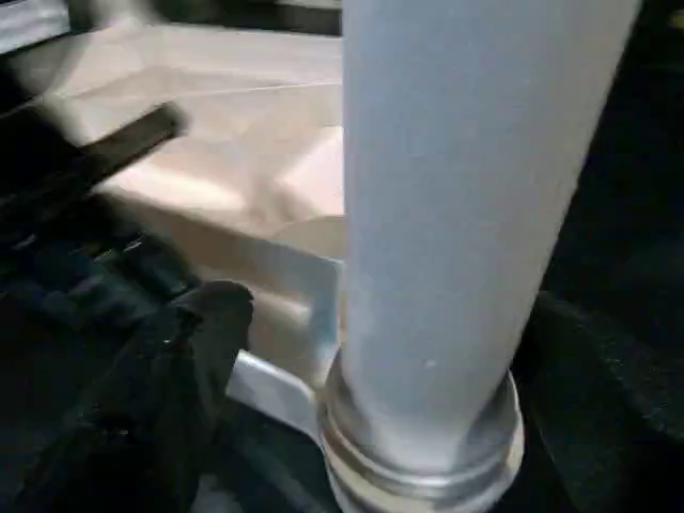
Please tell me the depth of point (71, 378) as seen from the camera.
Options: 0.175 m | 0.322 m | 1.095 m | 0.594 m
0.175 m
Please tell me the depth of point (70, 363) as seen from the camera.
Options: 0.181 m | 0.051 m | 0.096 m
0.181 m
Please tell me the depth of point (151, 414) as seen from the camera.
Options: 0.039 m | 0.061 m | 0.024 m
0.061 m
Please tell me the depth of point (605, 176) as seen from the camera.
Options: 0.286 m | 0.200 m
0.286 m
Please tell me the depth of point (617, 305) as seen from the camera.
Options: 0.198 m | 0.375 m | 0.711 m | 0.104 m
0.198 m
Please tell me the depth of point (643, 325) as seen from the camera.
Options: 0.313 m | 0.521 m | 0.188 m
0.188 m
